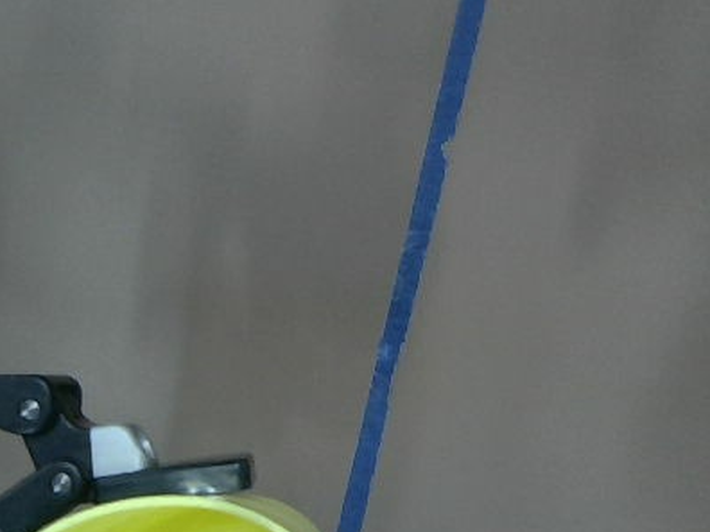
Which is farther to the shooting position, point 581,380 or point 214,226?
point 214,226

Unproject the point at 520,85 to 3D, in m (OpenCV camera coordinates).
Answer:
(0.057, -0.063, 0.287)

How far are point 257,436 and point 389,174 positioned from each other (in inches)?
5.08

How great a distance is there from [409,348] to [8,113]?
247mm

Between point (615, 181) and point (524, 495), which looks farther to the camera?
point (524, 495)

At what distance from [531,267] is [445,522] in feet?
0.34

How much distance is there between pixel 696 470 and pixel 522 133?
12.3 centimetres

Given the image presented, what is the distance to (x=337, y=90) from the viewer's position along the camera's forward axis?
321mm

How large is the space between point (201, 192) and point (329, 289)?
2.94 inches

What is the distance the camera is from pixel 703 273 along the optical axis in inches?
10.51

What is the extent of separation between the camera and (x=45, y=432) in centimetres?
20.3

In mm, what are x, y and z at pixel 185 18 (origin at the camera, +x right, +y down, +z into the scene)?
(-74, -108, 352)

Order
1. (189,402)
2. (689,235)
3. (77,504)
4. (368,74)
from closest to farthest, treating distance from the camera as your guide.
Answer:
1. (77,504)
2. (689,235)
3. (368,74)
4. (189,402)

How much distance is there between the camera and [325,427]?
34.2 centimetres

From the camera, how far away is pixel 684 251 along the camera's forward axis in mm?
269

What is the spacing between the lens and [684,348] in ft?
0.89

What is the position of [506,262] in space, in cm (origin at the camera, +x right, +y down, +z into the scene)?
(5.4, -0.1, 29.7)

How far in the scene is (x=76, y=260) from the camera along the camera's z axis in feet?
1.31

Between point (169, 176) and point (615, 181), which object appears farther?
point (169, 176)

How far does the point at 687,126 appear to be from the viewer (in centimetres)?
26.4

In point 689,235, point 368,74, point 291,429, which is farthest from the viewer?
point 291,429

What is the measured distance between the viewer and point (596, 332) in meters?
0.28

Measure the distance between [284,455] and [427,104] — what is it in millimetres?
158
